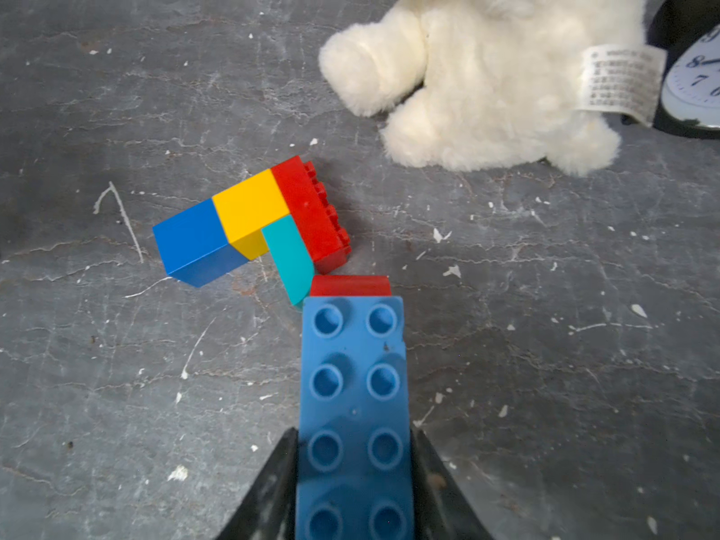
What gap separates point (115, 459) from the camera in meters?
0.175

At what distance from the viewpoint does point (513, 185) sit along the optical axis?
0.673 feet

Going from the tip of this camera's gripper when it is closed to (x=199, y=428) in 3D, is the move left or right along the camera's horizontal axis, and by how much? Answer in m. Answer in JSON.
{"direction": "left", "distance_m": 0.094}

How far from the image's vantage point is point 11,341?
0.195 metres

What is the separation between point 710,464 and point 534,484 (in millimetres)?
93

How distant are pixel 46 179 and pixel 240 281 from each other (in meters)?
0.173

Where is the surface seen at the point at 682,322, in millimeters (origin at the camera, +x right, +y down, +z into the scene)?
(191, 29, 179)

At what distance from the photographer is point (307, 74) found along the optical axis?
236 millimetres

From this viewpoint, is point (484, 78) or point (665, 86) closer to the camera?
point (484, 78)

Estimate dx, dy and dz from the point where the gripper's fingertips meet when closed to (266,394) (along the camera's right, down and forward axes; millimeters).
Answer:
(-56, 18, 84)

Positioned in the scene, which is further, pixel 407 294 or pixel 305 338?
pixel 407 294

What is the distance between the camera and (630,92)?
11.7 cm

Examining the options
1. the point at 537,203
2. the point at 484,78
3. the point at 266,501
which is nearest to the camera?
the point at 266,501

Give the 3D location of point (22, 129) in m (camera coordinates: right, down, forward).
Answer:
(-0.266, -0.103, 0.236)

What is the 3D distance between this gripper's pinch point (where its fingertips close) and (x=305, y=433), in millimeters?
23

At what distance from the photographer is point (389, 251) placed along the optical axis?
0.197m

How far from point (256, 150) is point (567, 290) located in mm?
227

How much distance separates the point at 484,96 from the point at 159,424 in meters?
0.244

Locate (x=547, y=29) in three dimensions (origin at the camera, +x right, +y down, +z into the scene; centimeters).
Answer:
(7.3, -8.7, 11.7)

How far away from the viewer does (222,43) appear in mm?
248

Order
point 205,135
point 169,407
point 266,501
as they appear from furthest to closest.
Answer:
point 205,135 → point 169,407 → point 266,501

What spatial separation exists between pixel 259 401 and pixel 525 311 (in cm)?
16.8

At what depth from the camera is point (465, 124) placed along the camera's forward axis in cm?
16.1

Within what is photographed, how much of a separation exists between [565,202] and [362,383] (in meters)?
0.192

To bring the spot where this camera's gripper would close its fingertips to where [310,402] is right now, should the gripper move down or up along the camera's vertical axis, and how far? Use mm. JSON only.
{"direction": "up", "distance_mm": 17}

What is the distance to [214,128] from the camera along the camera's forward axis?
0.228 meters

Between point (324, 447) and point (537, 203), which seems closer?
point (324, 447)
